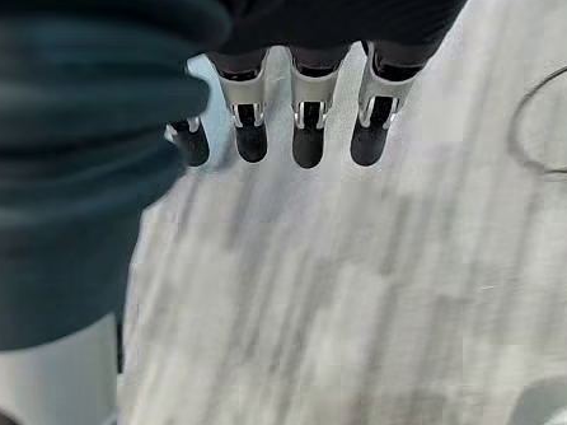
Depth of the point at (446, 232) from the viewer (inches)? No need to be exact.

26 in

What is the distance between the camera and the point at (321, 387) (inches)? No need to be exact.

28 in

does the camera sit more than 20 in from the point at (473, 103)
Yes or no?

Yes

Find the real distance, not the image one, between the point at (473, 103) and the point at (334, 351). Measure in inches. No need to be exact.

19 in

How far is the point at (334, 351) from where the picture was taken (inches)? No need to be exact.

28 in

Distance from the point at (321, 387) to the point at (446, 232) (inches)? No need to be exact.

13 in

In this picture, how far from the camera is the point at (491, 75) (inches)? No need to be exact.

27 in

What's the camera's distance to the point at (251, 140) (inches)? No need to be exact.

7 in

